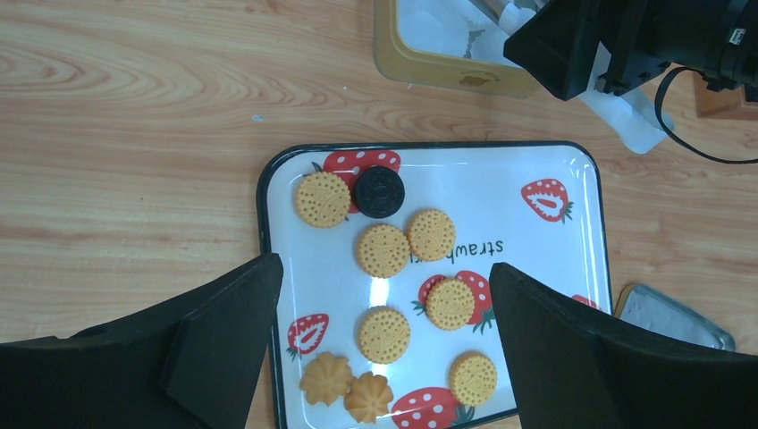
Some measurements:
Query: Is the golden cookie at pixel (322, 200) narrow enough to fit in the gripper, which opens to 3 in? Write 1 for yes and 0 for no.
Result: 1
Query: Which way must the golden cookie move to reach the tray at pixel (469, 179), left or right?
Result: right
